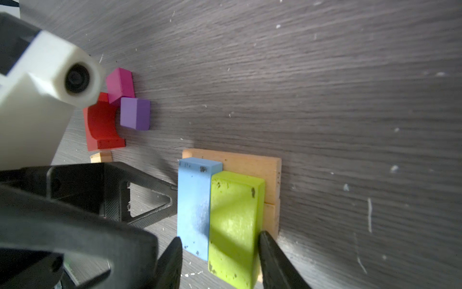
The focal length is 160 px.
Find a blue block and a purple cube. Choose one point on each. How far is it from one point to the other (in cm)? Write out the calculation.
Blue block: pixel (196, 170), depth ≈ 10.5 cm
Purple cube: pixel (135, 107), depth ≈ 15.8 cm
Difference in the image plane ≈ 8.4 cm
Depth difference = 15.8 − 10.5 = 5.3 cm
Straight-line distance = √(difference in the image plane² + depth difference²) = √(8.4² + 5.3²) = 9.9 cm
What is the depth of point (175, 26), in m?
0.145
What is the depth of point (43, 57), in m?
0.085
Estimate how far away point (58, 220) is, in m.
0.054
